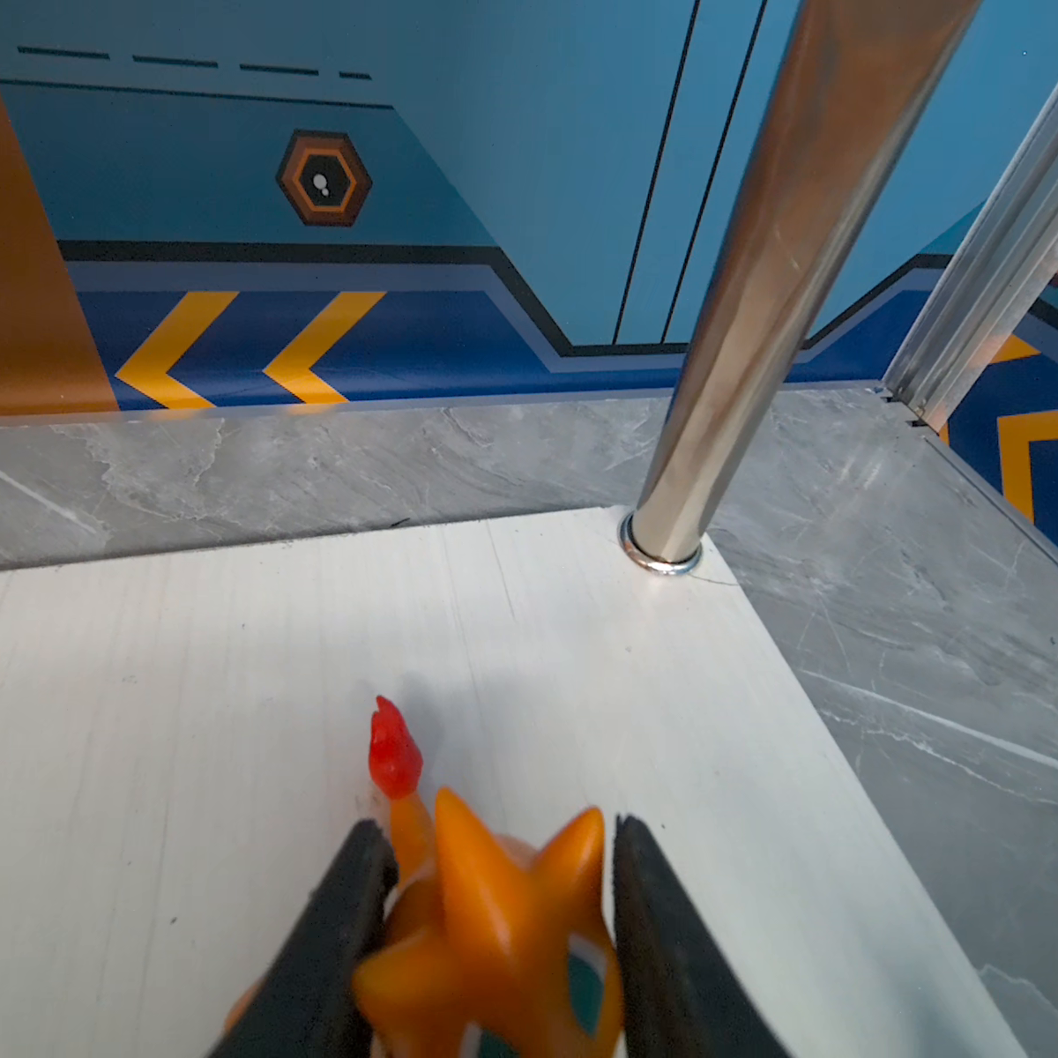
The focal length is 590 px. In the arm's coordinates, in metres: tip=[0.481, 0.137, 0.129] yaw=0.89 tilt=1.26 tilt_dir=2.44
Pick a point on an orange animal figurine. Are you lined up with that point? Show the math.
Orange animal figurine: pixel (493, 972)
Going straight down, the gripper lands at: (493, 850)
Offset right in the picture ≈ -0.001 m
Offset up in the picture ≈ -0.018 m
Picture right, in the arm's axes = (cos(yaw), sin(yaw)) = (cos(0.89), sin(0.89)) = (0.629, 0.777)
Picture up, in the arm's axes = (-sin(yaw), cos(yaw)) = (-0.777, 0.629)
Move = offset right * picture right + offset up * picture up = -0.001 * (0.629, 0.777) + (-0.018) * (-0.777, 0.629) = (0.013, -0.012) m
New position = tip + move = (0.481, 0.137) + (0.013, -0.012) = (0.494, 0.125) m
Distance to move = sqrt(0.013^2 + (-0.012)^2) = 0.018 m
Lined up (within 0.02 m)? 0.018 < 0.02, so yes
